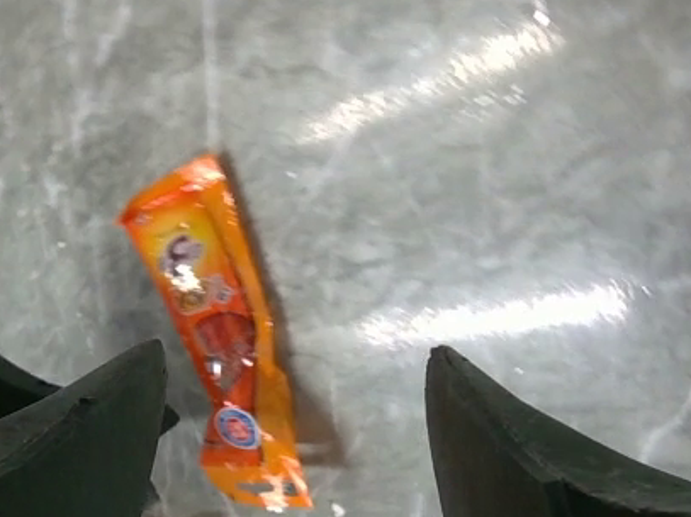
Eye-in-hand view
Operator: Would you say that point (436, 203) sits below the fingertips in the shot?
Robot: no
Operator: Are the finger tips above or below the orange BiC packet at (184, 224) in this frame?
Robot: below
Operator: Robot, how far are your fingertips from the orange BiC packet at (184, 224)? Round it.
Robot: 20 centimetres
